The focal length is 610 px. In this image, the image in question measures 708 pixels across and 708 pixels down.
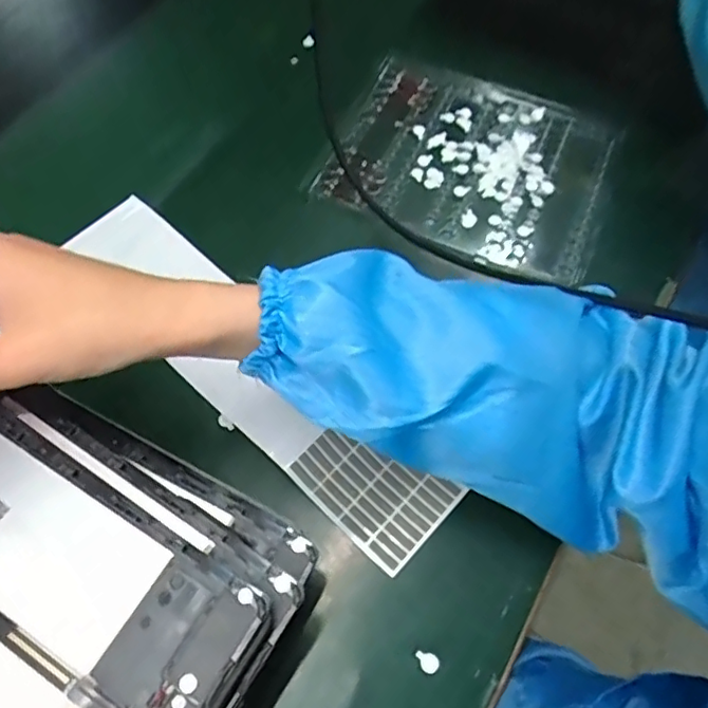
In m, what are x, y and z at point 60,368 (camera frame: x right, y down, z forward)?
(-0.124, 0.006, 0.259)

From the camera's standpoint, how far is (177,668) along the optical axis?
9.03 inches

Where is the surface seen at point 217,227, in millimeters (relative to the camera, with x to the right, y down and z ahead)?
(-117, -108, 525)

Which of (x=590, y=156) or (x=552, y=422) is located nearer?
(x=552, y=422)

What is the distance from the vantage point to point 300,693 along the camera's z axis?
0.31 meters

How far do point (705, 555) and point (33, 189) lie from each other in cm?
51.5

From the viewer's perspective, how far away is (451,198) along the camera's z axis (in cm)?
45.6

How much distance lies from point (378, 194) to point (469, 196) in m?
0.07

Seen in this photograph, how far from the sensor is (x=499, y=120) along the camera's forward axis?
49.3 cm

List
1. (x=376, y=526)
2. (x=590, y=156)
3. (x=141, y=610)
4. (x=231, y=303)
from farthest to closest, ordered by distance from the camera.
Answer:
1. (x=590, y=156)
2. (x=376, y=526)
3. (x=231, y=303)
4. (x=141, y=610)

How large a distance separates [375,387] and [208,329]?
0.08 metres

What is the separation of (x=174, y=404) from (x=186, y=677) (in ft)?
0.62

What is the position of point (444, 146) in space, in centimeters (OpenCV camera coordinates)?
(7.1, -16.2, 47.9)

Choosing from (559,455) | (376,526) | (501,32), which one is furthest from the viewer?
(501,32)

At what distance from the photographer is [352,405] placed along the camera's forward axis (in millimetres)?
278

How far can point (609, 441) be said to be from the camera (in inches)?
12.23

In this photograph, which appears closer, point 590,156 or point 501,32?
point 590,156

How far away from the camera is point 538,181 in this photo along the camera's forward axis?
0.46 m

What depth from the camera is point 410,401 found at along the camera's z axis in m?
0.27

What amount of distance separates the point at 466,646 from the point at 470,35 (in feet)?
1.96

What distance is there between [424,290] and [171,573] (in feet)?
0.55

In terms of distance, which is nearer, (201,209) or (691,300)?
(201,209)

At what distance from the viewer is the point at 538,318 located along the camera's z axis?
0.29 metres
